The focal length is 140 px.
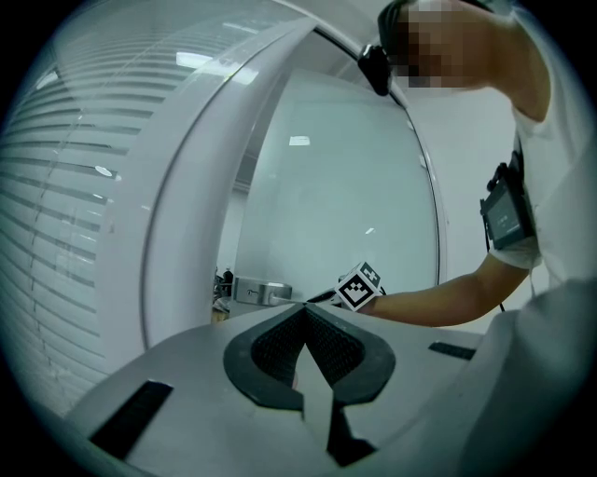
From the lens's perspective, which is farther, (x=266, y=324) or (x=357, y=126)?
(x=357, y=126)

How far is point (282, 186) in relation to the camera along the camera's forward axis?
481 millimetres

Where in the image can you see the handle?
(259,292)

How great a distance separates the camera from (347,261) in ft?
1.539

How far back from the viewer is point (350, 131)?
1.792 feet

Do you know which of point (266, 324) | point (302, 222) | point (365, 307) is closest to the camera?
point (266, 324)

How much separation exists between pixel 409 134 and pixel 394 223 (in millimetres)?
654

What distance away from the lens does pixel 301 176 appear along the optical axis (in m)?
0.490

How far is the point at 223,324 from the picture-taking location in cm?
7.3

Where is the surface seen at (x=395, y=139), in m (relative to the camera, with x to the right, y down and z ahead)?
(0.512, -0.530, 0.584)

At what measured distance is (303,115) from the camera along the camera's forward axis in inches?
21.29

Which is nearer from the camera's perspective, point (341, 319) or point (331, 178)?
point (341, 319)

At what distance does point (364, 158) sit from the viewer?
0.532 m

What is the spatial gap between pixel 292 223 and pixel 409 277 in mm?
535

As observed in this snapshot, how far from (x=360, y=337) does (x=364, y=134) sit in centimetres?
78.8

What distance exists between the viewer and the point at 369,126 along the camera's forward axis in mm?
571

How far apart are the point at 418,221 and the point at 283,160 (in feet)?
2.122

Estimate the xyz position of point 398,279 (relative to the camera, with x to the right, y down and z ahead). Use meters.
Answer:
(0.397, 0.170, 0.487)
